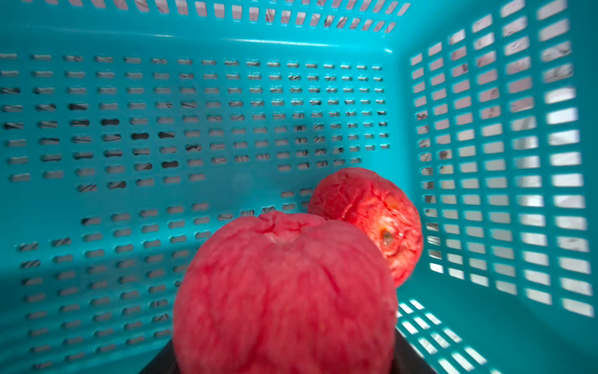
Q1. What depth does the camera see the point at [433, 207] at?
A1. roughly 0.165 metres

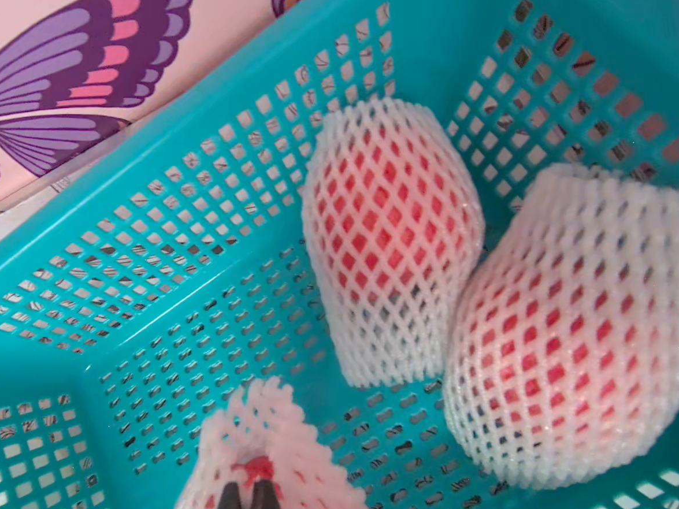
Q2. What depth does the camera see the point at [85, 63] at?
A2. roughly 0.251 metres

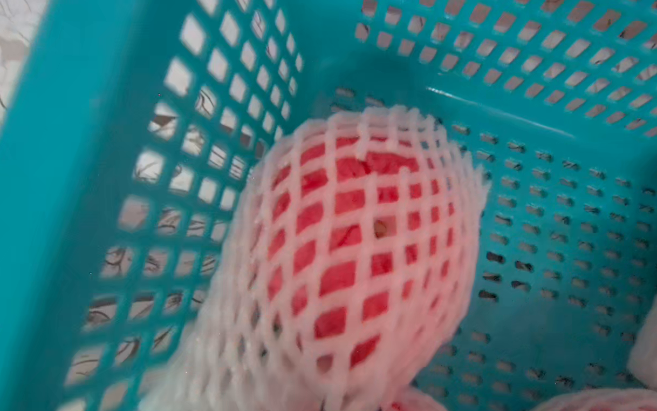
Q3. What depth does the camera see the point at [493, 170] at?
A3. roughly 0.175 metres

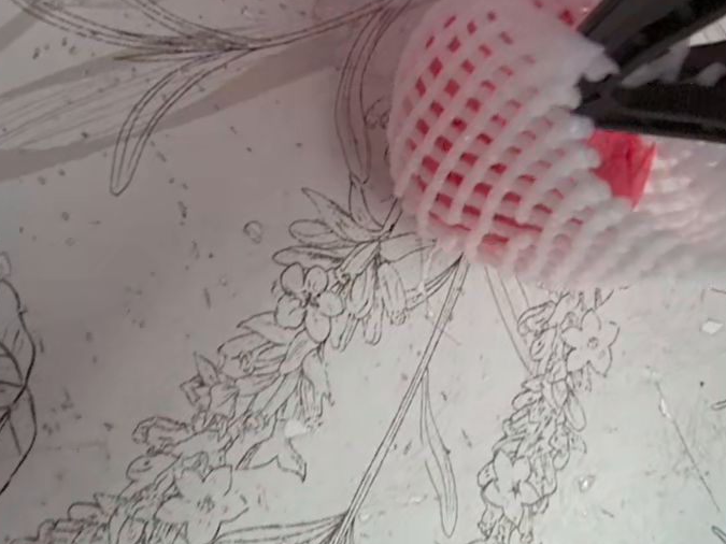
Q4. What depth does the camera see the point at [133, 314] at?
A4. roughly 0.224 metres

